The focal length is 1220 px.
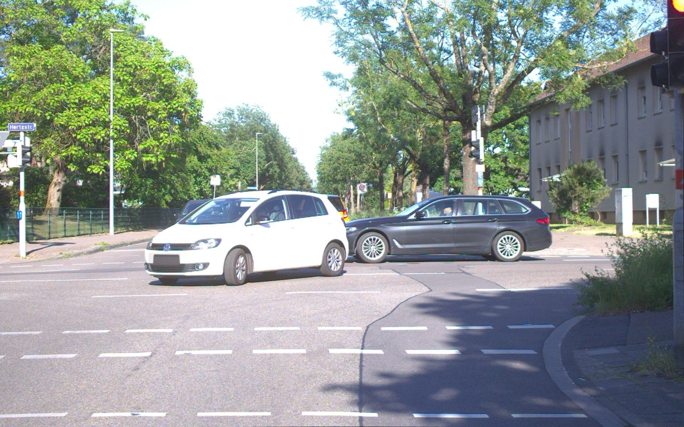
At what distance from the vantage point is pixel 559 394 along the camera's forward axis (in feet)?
30.5

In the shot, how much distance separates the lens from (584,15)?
34.8 metres

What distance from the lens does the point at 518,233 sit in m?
26.4

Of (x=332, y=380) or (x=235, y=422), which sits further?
(x=332, y=380)

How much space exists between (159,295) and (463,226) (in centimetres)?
958

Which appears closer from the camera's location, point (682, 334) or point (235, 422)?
point (235, 422)

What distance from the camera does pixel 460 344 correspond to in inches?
479

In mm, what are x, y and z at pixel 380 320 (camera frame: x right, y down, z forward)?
(480, 1302, 14316)

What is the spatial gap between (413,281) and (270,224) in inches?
103

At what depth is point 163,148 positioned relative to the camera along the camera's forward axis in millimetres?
53948

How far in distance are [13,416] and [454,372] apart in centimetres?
377

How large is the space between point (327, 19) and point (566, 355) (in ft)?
93.6

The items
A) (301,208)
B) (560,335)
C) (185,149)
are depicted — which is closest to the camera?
(560,335)

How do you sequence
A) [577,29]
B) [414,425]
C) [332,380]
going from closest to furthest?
[414,425] < [332,380] < [577,29]

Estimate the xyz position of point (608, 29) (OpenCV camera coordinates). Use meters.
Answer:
(9.01, -6.01, 40.93)

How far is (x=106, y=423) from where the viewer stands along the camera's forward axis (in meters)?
8.05

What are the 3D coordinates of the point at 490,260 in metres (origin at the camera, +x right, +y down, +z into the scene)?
(3.33, 1.13, 26.98)

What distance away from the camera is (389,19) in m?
38.8

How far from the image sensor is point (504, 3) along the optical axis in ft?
131

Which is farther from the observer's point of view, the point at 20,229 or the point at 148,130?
the point at 148,130

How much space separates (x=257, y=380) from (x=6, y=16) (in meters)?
49.1

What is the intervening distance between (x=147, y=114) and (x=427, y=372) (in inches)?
1734

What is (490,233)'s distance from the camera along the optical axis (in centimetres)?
2637
